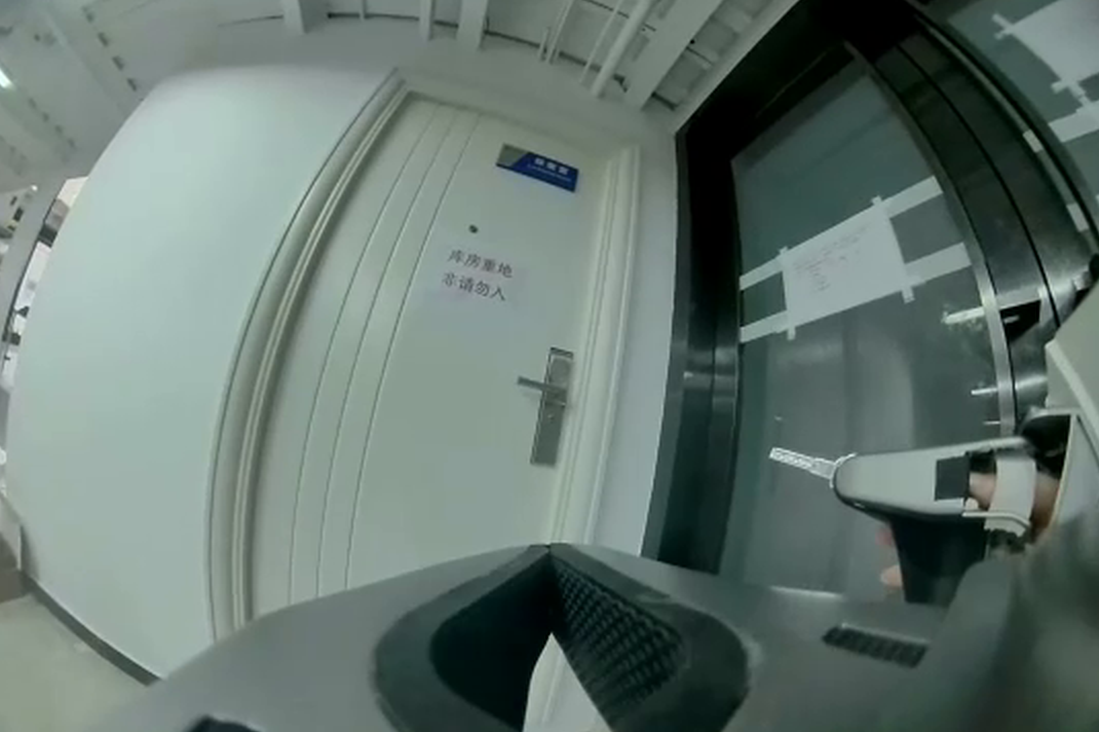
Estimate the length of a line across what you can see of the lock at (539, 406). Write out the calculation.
True span ≈ 32.2 cm
Opposite edges: (530, 463), (549, 352)
Apparent span = sqrt((549 - 530)^2 + (463 - 352)^2) = 113 px
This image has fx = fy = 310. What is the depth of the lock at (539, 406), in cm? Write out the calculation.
Distance = focal length * true span / apparent span = 310 * 32.2 / 113 = 88.3 cm
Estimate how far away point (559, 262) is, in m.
0.941
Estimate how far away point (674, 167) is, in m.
1.130
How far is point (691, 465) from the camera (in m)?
0.848
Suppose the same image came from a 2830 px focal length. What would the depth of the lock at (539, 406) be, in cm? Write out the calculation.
Distance = focal length * true span / apparent span = 2830 * 32.2 / 113 = 806.4 cm
